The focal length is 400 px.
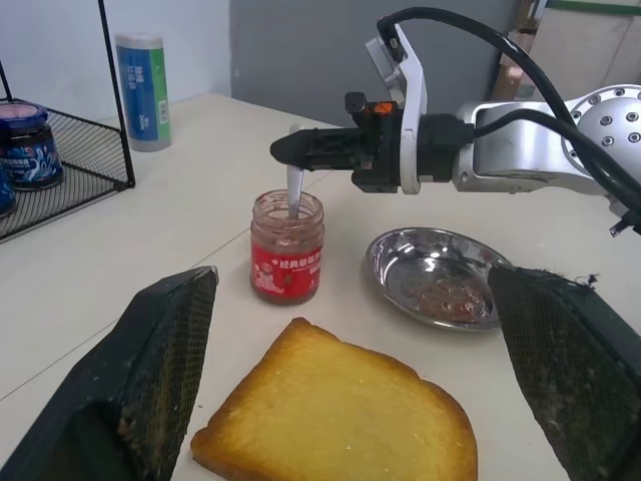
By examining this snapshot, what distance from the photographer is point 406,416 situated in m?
0.226

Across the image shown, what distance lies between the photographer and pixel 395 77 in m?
0.265

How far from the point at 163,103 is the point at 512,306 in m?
0.591

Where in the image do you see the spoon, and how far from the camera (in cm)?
[292,189], 29.9 cm

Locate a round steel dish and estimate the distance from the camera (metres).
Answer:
(400, 247), 0.386 metres

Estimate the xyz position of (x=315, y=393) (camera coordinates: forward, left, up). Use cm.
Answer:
(23.7, 0.2, -8.8)

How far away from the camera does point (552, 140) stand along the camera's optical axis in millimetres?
229

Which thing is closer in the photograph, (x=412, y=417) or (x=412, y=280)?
(x=412, y=417)

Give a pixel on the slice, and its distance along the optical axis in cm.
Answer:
(341,421), 22.2 cm

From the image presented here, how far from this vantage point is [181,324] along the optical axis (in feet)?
0.243

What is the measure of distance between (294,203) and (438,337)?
152mm

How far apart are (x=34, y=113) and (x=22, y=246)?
0.158 metres

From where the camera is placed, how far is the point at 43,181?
435 millimetres

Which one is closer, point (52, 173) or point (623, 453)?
point (623, 453)

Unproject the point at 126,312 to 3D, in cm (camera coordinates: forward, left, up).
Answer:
(7.0, 3.4, -1.2)

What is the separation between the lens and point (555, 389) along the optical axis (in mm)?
74

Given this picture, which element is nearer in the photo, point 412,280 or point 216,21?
point 412,280

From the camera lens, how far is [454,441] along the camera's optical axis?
0.218 m

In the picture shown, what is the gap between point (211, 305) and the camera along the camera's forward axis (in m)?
0.096

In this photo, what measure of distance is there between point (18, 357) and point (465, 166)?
0.317 metres
